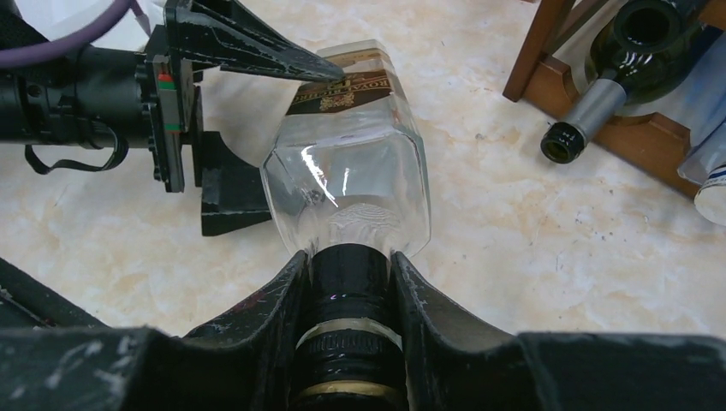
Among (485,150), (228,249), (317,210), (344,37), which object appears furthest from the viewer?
(344,37)

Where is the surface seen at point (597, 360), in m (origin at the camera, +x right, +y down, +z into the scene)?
(0.021, 0.014, 0.033)

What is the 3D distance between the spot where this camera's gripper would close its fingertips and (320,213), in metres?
0.030

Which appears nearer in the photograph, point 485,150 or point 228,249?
point 228,249

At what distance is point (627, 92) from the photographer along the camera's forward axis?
10.88 inches

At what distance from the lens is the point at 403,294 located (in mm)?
109

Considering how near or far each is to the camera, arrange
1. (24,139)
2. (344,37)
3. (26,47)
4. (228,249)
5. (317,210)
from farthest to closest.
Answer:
(344,37), (228,249), (24,139), (26,47), (317,210)

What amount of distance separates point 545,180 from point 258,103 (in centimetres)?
25.8

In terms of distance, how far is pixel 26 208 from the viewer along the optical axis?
29.6cm

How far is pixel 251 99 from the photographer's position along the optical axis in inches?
13.47

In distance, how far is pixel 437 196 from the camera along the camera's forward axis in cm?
29.1

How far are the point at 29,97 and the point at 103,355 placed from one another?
0.225 metres

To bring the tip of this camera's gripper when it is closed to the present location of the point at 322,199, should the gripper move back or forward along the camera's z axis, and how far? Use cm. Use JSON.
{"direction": "back", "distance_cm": 2.0}

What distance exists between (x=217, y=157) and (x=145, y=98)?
7.9 centimetres

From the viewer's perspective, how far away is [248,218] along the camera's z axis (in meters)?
0.243

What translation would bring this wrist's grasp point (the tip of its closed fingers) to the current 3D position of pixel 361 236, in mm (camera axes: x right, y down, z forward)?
(3, -11, -30)

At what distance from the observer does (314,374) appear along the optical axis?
9.1 cm

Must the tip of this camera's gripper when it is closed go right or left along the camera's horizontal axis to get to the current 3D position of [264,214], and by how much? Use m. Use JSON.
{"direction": "left", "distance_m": 0.061}

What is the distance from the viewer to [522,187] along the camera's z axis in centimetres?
29.2

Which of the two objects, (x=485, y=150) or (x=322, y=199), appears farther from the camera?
(x=485, y=150)

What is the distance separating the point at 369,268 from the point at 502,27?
367 mm

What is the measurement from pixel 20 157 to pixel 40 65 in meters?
0.199

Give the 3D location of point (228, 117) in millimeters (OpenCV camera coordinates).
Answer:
(-122, -81, 333)

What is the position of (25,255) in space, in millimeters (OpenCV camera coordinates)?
(-257, 36, 277)

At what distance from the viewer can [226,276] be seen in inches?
10.45

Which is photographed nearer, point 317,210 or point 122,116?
point 317,210

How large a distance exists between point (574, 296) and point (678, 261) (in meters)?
0.084
